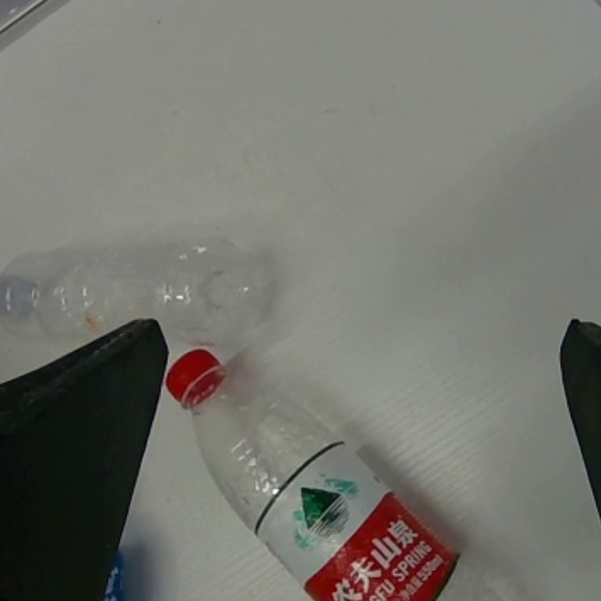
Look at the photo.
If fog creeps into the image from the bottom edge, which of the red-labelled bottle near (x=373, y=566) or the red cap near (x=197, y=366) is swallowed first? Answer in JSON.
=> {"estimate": "the red-labelled bottle"}
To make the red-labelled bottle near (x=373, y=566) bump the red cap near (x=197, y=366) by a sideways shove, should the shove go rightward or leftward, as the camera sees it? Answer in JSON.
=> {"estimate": "leftward"}
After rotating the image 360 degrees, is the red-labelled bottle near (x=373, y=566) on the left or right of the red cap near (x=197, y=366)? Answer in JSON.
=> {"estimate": "right"}
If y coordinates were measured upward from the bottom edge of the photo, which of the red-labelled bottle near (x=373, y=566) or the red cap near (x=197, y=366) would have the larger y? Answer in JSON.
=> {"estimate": "the red cap"}
